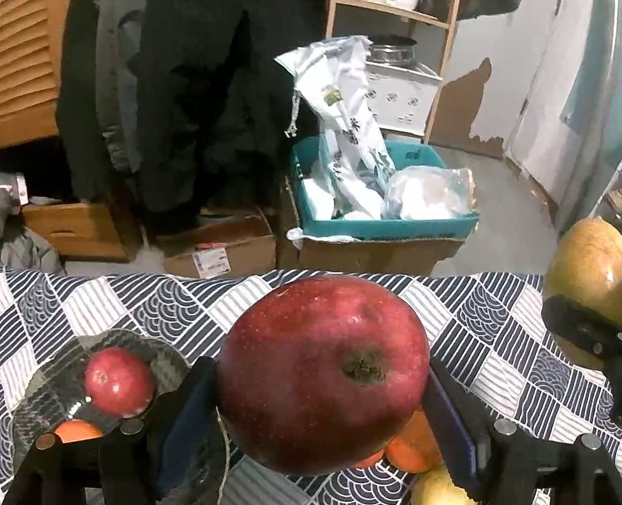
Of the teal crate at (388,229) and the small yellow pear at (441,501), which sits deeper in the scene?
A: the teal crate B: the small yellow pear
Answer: A
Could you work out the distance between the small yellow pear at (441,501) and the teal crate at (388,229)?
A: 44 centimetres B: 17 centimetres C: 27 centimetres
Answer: A
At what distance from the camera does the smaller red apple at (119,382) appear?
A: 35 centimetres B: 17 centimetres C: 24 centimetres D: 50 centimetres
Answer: C
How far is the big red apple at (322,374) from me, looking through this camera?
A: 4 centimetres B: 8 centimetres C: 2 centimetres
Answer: B
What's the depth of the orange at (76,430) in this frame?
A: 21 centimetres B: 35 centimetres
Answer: A
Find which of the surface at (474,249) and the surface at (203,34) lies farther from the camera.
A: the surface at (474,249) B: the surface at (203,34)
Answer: A
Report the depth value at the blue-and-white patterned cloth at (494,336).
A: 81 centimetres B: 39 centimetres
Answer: B
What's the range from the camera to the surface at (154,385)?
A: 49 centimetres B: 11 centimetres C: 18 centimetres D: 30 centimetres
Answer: D
